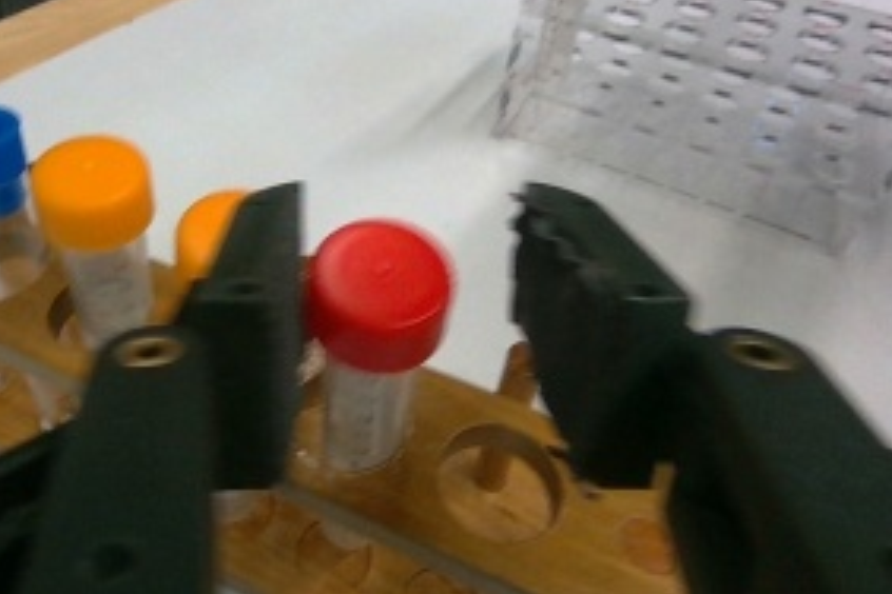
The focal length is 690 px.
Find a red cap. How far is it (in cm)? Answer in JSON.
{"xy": [377, 285], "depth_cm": 9.2}
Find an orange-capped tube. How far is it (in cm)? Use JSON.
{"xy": [90, 175], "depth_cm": 12.2}
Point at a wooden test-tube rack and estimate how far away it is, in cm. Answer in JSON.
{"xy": [574, 548], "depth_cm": 11.6}
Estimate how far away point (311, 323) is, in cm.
8.8
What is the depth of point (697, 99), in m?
0.28
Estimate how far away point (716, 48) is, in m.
0.27
